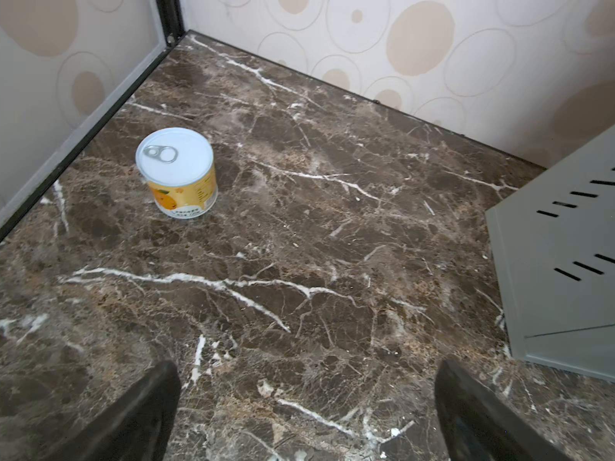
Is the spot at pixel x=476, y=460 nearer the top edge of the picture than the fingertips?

No

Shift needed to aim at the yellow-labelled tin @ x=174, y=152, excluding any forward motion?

Left by 0.138 m, up by 0.033 m

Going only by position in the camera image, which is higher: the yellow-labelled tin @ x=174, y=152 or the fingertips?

The yellow-labelled tin @ x=174, y=152

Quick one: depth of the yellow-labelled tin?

0.279 m

